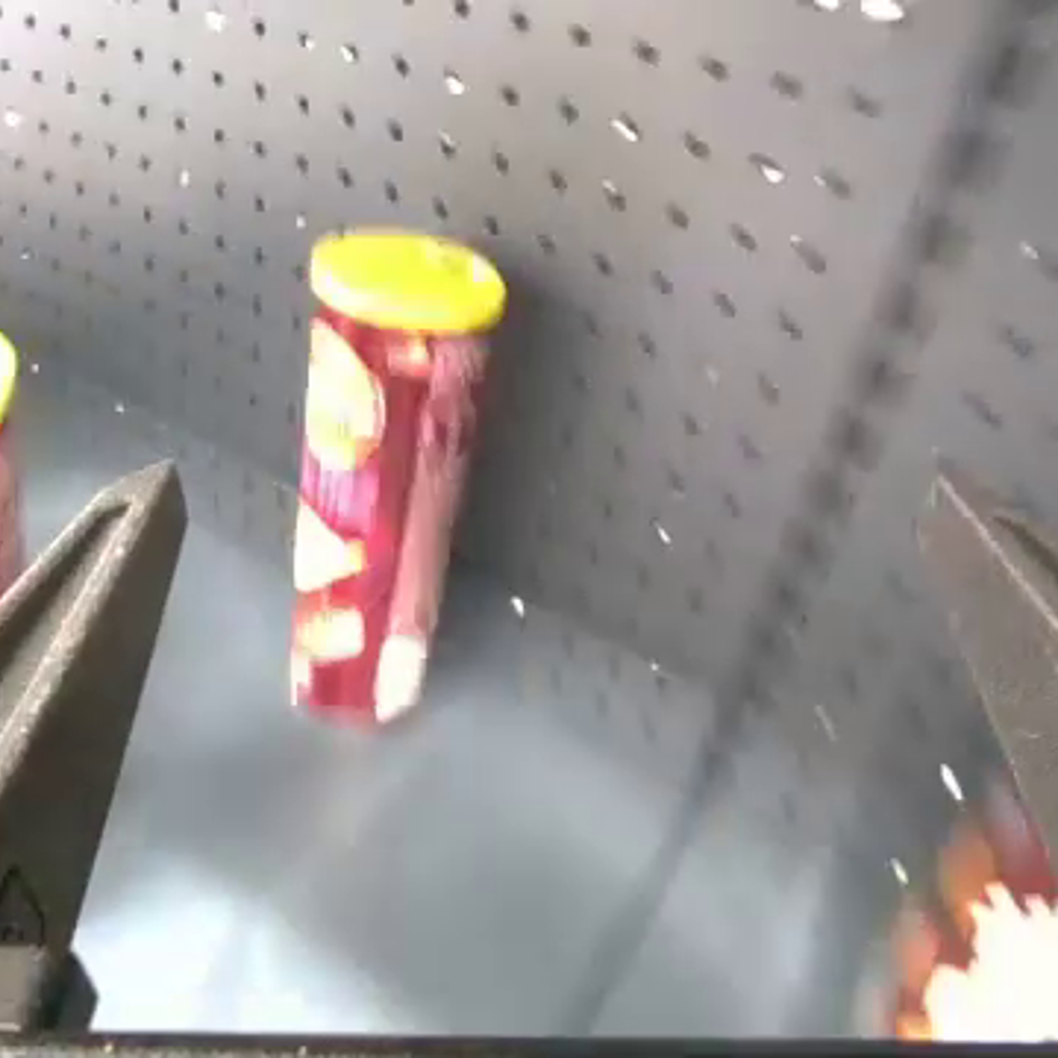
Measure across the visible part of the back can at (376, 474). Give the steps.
True span ≈ 6.1 cm
Opposite edges: (300, 470), (461, 480)
Span in the image = √((461 - 300)² + (480 - 470)²) = 161 px
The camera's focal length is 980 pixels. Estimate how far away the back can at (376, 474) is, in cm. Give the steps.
Distance = focal length × true span / span in the image = 980 × 6.1 / 161 = 37.1 cm
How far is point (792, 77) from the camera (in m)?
0.29
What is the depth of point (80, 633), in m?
0.09
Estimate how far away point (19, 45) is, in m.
0.47
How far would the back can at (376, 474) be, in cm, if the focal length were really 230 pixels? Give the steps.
Distance = focal length × true span / span in the image = 230 × 6.1 / 161 = 8.7 cm
